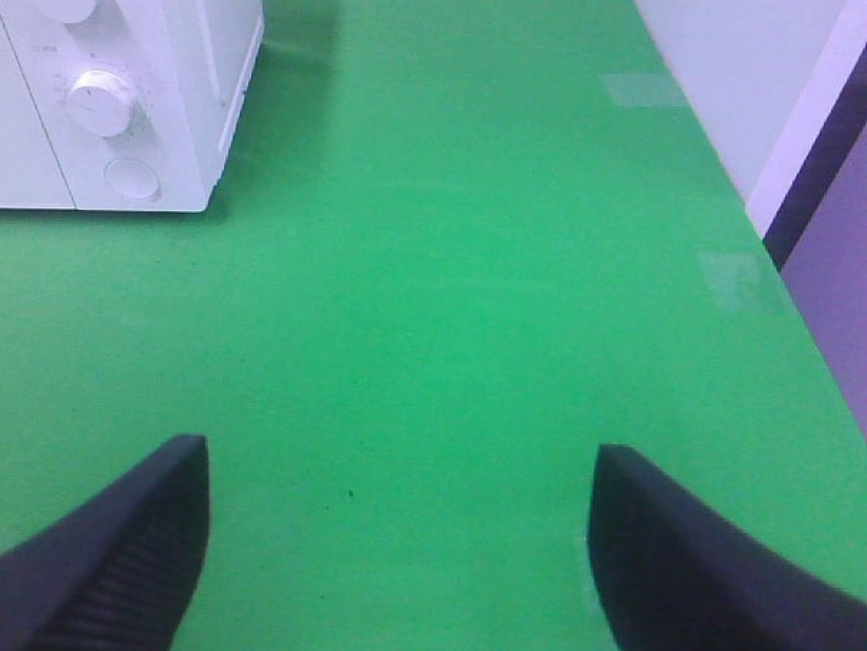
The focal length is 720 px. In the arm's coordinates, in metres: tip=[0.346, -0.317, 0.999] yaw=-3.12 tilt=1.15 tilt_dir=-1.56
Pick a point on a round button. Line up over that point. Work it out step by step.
Round button: at (131, 178)
Where the gripper would land: below the image
Gap right in the image ≈ -0.177 m
Gap up in the image ≈ 0.345 m
Image right, in the arm's axes = (cos(yaw), sin(yaw)) = (cos(-3.12), sin(-3.12)) = (-1.000, -0.022)
Image up, in the arm's axes = (-sin(yaw), cos(yaw)) = (0.022, -1.000)
Move = gap right × image right + gap up × image up = -0.177 × (-1.000, -0.022) + 0.345 × (0.022, -1.000) = (0.185, -0.341) m
New position = tip + move = (0.346, -0.317) + (0.185, -0.341) = (0.531, -0.658) m
Length of the move = √(0.185² + (-0.341)²) = 0.388 m
Lined up already (within 0.02 m)? 0.388 ≥ 0.02, so no
